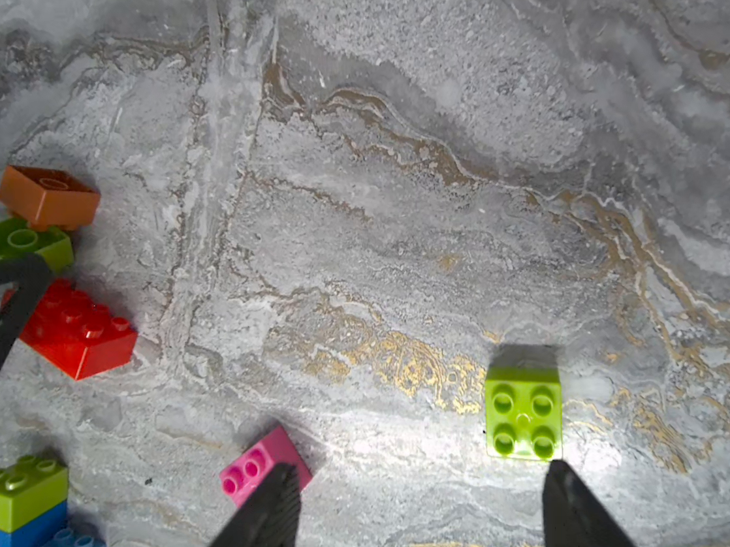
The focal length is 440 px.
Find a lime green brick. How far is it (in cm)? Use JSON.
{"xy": [17, 493], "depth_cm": 24.7}
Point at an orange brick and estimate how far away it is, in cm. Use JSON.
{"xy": [44, 196], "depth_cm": 23.2}
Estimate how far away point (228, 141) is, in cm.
23.9
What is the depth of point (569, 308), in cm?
19.8
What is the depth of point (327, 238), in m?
0.23
